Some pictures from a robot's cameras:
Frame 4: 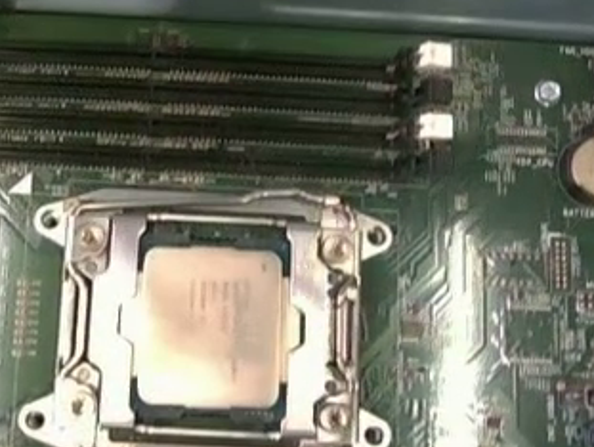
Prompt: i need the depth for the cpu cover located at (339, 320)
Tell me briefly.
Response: 21.4 cm from the camera.

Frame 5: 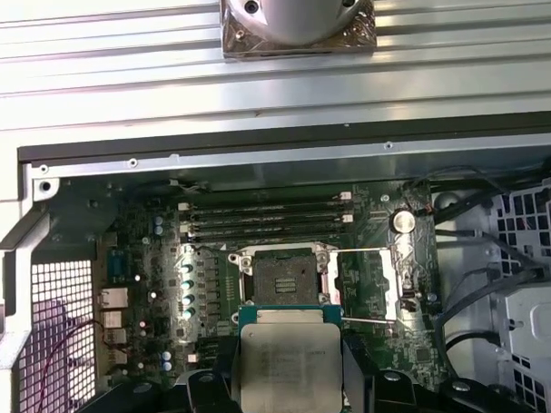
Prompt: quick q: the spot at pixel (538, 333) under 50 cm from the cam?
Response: Yes

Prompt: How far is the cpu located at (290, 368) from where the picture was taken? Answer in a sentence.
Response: The cpu located at (290, 368) sits about 15.3 cm away.

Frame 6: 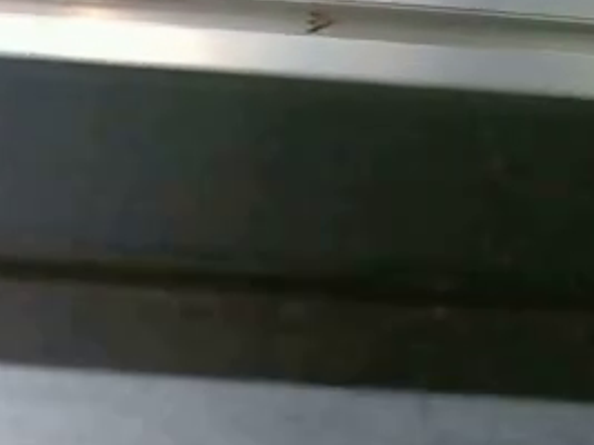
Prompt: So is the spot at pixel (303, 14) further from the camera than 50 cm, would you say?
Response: No

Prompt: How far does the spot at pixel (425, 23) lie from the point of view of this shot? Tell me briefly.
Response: Somewhere near 22.2 cm.

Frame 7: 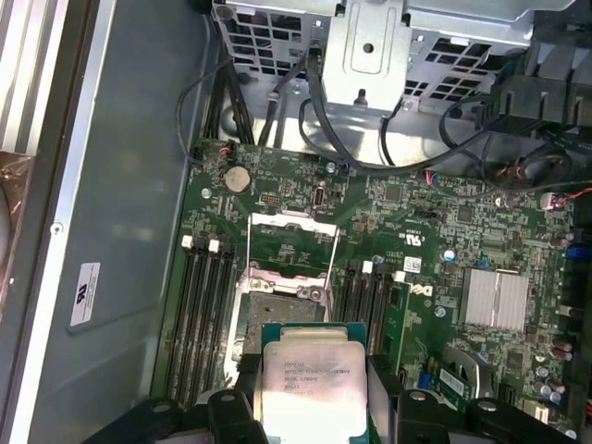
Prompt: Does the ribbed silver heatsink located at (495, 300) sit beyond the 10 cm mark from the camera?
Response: Yes

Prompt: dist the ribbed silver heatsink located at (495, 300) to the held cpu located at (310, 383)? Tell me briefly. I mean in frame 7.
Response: Somewhere around 18.6 cm.

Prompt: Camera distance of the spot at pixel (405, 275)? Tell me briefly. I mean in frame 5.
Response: Estimated at 33.5 cm.

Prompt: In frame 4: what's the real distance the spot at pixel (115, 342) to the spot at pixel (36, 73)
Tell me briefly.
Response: Close to 8.1 cm.

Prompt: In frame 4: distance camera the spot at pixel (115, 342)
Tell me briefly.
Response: Estimated at 20.3 cm.

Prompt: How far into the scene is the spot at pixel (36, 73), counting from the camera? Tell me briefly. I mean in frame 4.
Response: 21.2 cm from the camera.

